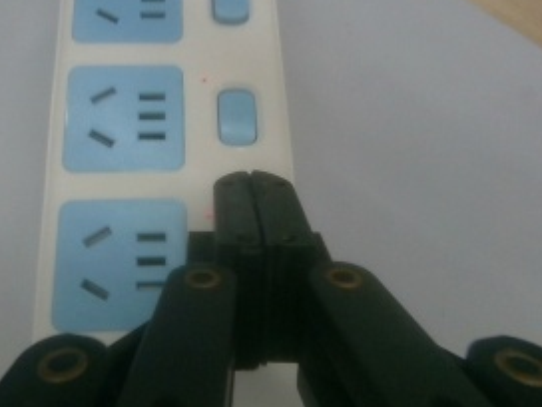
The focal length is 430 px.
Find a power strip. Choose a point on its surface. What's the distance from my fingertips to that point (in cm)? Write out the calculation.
Where the fingertips would meet: pixel (244, 204), depth ≈ 11.2 cm
Power strip: pixel (168, 110), depth ≈ 12.9 cm
Ahead = object depth − fingertip depth = 12.9 − 11.2 = 1.7 cm
Right of the fingertips ≈ -2.1 cm
Down from the fingertips ≈ -2.7 cm
Straight-line distance = √(ahead² + right² + down²) = √(1.7² + (-2.1)² + (-2.7)²) = 3.8 cm
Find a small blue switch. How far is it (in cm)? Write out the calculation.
Location: (236, 100)
Edges: (220, 117), (256, 117)
Apparent size = 256 − 220 = 36 px
Real size ≈ 1.1 cm
Distance from the camera = focal length × real size / apparent size = 430 × 1.1 / 36 = 13.1 cm
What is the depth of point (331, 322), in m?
0.062
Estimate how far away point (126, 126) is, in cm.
12.7
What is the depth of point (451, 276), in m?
0.149
